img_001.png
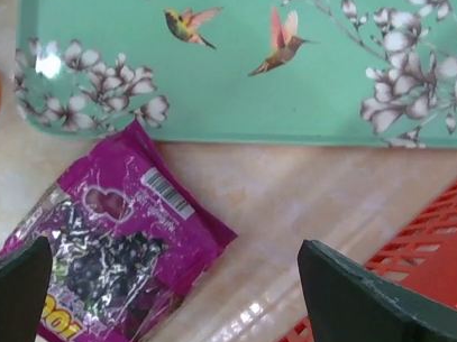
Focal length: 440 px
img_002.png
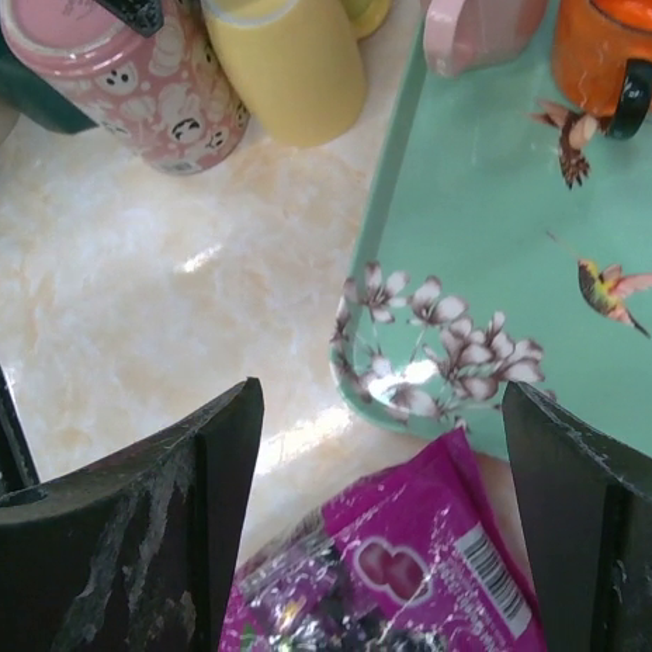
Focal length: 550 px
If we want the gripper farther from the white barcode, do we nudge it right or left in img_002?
left
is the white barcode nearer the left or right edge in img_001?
left
